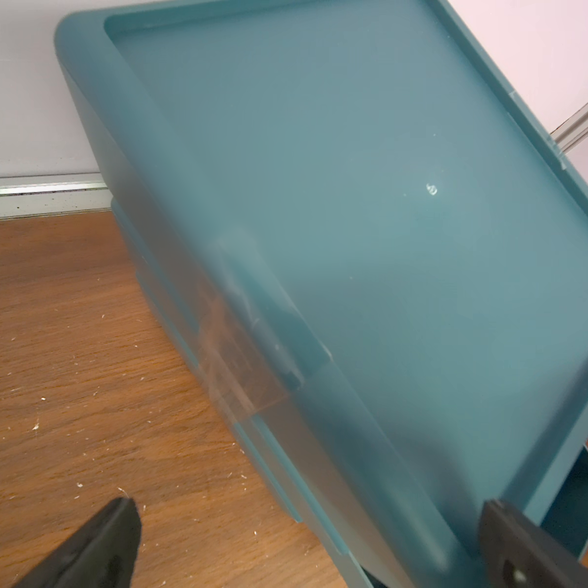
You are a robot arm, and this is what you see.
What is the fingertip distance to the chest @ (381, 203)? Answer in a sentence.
The Euclidean distance from the gripper fingertips to the chest @ (381, 203) is 9.7 cm.

